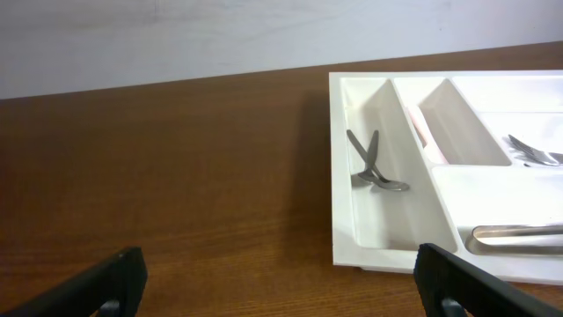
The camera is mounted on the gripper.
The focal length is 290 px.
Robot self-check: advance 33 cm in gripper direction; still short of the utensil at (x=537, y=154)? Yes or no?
No
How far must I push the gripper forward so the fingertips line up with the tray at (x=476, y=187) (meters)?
Approx. 0.170 m.
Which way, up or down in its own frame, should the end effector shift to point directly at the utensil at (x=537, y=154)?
Move the gripper down.
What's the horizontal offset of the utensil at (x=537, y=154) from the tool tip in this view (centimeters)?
Estimate: 31.1 cm right.
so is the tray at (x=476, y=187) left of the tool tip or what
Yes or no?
No
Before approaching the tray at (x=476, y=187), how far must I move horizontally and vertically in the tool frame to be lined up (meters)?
The gripper should go 0.193 m right and 0.077 m down.
